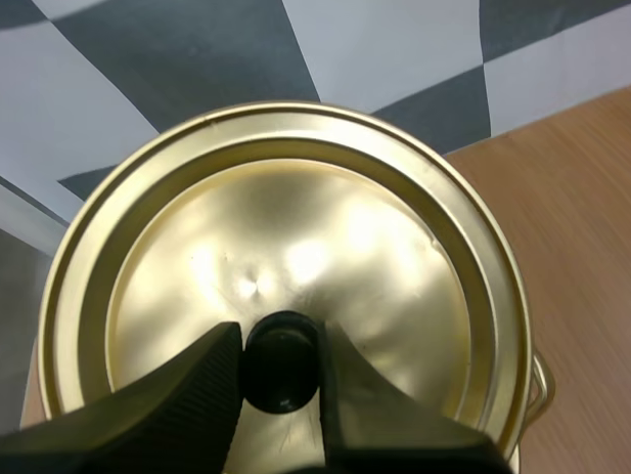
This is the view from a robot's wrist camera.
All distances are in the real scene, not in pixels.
| pixel 460,100 / pixel 442,121 distance | 2.5 centimeters. |
| pixel 198,191 depth | 16.0 centimeters. |
| pixel 52,242 depth estimate | 47.6 centimeters. |
| pixel 442,121 camera depth | 39.6 centimeters. |
| Distance (pixel 478,251, pixel 273,88) | 26.0 centimeters. |
